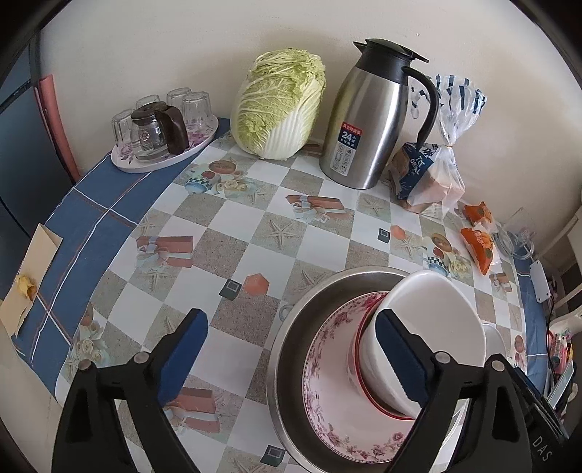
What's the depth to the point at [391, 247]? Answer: 32.3 cm
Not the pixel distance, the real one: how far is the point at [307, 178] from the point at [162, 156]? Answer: 29.4 cm
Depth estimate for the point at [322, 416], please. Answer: 15.7 cm
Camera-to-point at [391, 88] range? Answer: 24.3 cm
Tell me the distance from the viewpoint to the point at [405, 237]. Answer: 33.9 cm
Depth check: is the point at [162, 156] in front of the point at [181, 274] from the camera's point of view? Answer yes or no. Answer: No
